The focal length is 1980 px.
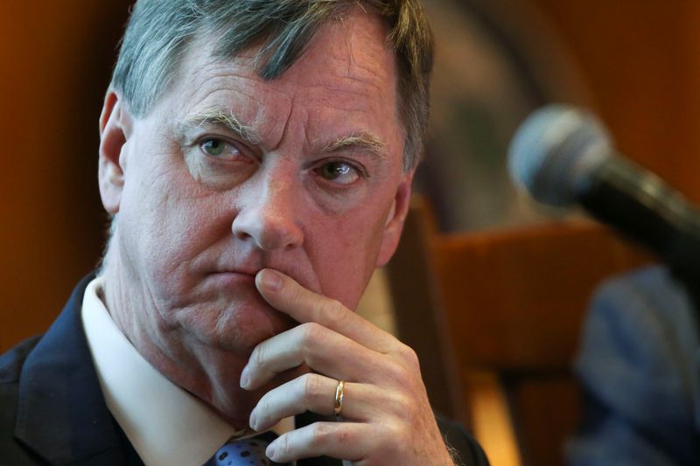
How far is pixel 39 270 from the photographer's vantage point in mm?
3885

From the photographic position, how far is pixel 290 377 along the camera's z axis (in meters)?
2.83

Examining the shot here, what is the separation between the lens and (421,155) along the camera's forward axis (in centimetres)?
334

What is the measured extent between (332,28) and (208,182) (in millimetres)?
290

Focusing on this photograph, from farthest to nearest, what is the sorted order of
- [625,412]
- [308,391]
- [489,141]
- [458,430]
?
[489,141]
[625,412]
[458,430]
[308,391]

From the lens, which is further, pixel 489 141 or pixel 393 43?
pixel 489 141

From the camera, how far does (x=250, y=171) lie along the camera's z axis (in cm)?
273

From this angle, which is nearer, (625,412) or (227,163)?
(227,163)

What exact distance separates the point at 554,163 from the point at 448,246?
2.94 ft

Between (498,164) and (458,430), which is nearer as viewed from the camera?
(458,430)

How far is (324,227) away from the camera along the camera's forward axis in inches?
111

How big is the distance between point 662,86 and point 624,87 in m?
0.20

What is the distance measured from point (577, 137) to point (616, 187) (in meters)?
0.19

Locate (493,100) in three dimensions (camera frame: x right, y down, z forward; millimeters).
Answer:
(788, -728, 10937)

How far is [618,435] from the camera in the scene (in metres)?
5.37

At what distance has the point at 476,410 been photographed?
18.5ft

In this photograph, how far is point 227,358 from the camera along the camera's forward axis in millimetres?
2736

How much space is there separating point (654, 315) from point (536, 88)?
5.47 m

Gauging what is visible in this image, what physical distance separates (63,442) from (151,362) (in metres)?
0.22

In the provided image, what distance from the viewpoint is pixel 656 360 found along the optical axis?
540 cm

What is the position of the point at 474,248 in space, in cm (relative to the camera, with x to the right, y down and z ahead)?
(37, 5, 593)

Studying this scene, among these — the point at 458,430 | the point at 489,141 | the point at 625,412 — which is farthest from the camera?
the point at 489,141

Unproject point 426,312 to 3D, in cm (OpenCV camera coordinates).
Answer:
(19, 20, 503)
